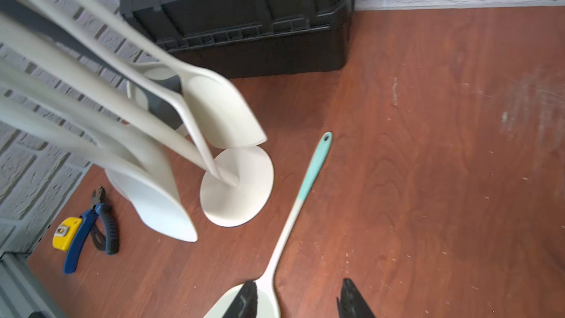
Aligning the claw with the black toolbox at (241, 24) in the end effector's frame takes 10 centimetres to the left and 12 centimetres up.
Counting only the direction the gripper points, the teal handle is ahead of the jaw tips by 26 centimetres.
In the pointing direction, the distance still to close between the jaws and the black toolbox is 35 centimetres.
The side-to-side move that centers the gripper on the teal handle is 3 centimetres to the right.
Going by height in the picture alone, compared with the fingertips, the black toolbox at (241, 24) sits higher.
